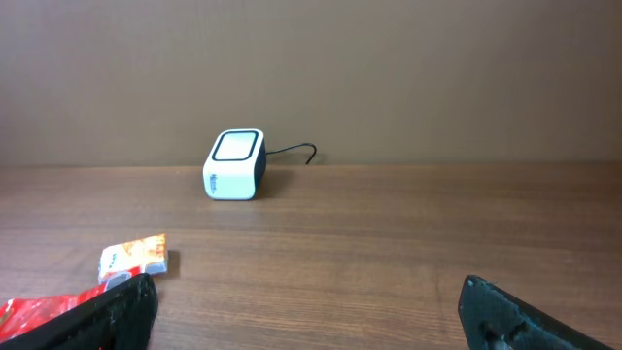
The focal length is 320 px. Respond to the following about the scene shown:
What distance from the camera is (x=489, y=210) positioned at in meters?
0.449

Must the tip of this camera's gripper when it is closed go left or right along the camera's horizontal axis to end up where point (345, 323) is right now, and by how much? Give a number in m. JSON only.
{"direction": "right", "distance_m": 0.036}

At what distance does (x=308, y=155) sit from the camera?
0.655 meters

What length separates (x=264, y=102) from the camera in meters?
0.621

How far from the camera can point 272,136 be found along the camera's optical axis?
650 millimetres

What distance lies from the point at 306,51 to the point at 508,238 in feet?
1.416

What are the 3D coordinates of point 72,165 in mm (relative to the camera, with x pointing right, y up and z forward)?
(-574, 20, 761)

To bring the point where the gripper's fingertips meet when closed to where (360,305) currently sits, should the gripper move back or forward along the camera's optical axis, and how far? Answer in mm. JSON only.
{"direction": "forward", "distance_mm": 220}

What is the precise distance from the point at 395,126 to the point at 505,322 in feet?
1.823

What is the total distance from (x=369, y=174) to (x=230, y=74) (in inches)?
12.87

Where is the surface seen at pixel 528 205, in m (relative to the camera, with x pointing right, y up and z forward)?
(0.318, -0.046, 0.452)

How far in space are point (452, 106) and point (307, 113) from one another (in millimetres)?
267

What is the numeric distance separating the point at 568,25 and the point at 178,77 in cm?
68.0

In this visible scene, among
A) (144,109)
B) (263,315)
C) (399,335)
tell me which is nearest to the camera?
(399,335)

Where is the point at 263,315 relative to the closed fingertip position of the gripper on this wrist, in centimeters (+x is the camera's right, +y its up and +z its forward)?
(-4.4, -10.7, 21.9)

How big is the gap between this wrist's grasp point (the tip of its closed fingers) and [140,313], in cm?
4.7

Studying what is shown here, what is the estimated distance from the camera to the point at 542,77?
1.722 feet

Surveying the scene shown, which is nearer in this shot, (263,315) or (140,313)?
(140,313)

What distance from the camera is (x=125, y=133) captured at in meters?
0.700

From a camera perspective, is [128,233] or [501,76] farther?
[501,76]

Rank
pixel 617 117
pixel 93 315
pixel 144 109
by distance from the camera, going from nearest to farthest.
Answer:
pixel 93 315
pixel 617 117
pixel 144 109

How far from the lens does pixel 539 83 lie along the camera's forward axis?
1.737 ft

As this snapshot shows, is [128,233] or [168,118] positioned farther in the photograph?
[168,118]

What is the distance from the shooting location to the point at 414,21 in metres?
0.520

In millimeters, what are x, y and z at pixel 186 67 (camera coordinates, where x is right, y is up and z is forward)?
(-239, 208, 615)

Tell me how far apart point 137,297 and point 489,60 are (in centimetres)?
60.8

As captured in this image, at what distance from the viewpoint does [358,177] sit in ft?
1.883
